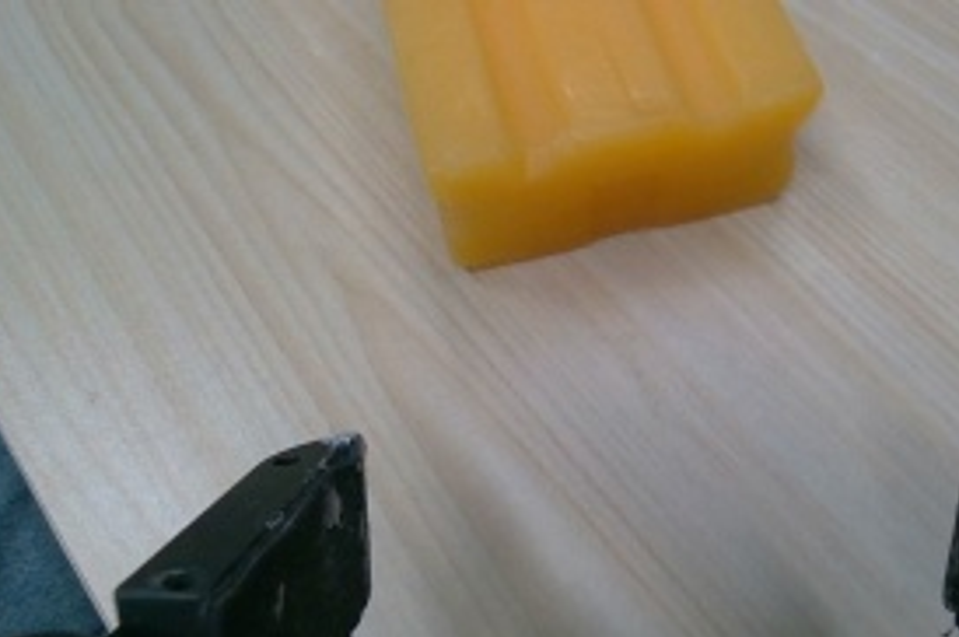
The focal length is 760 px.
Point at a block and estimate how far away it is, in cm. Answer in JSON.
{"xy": [607, 113], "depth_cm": 13.3}
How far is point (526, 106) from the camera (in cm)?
13.4
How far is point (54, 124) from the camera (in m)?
0.172
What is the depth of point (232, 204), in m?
0.162
